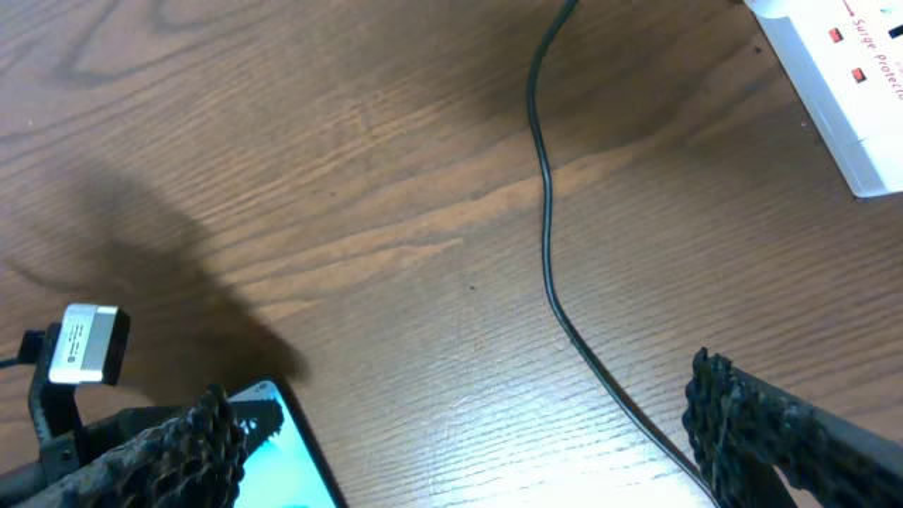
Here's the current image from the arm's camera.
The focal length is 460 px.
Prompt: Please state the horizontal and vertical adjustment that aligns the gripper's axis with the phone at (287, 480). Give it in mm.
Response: The in-plane displacement from the gripper axis to the phone at (287, 480) amounts to 107 mm left and 192 mm down.

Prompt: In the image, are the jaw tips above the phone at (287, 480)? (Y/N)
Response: Y.

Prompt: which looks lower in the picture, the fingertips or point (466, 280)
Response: In the picture, the fingertips appear lower than point (466, 280).

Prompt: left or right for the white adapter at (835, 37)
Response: Right, I think.

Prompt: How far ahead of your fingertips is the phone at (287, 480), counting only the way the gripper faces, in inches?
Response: Something like 5.5 in.

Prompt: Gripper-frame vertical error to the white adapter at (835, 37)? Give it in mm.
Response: The up/down move of the end effector in its own frame that lines it up with the white adapter at (835, 37) is 74 mm up.

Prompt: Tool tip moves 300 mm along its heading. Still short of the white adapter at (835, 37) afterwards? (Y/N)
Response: N

